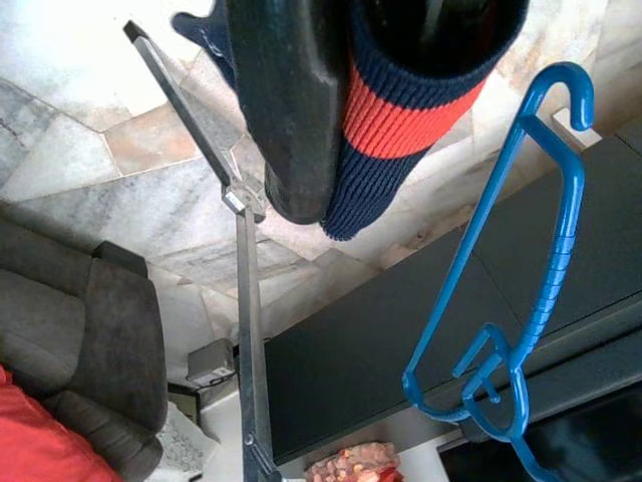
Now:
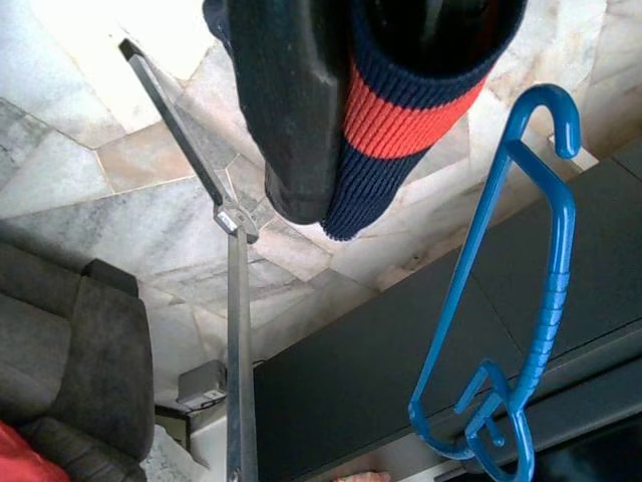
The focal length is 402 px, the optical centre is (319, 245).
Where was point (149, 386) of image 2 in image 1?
[162, 362]
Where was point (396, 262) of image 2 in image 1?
[400, 241]
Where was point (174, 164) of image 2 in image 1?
[179, 146]
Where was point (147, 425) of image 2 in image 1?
[161, 399]
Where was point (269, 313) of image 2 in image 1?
[275, 293]
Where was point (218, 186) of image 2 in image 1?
[225, 166]
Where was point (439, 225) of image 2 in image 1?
[442, 204]
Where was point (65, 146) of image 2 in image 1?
[73, 129]
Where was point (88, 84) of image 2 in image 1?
[94, 67]
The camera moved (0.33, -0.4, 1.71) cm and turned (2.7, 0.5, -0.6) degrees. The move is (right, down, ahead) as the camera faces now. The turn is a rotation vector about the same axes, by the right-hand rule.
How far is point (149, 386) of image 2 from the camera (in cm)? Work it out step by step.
Same point in image 1: (162, 362)
Lens distortion: small
Corrected for the turn = (162, 362) rotated by (-2.7, -0.5, 0.6) degrees = (154, 382)
Disparity in x = 154 - 149 = 5 px, too small to triangulate
Estimated depth ~ 85.9 cm
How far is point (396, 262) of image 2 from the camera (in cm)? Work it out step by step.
Same point in image 1: (400, 241)
Lens distortion: small
Corrected for the turn = (400, 241) rotated by (-2.7, -0.5, 0.6) degrees = (396, 261)
Disparity in y = 261 - 262 = -1 px, too small to triangulate
Estimated depth ~ 120.2 cm
